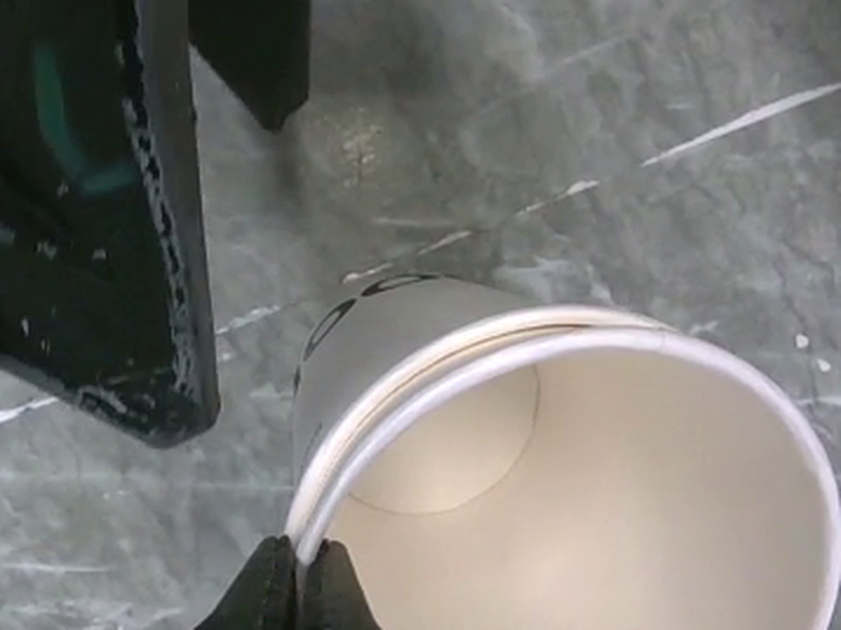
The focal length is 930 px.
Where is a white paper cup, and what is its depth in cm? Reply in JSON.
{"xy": [583, 508], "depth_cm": 20.6}
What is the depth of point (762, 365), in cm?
28.7
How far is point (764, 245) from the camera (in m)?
0.280
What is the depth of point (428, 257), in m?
0.278
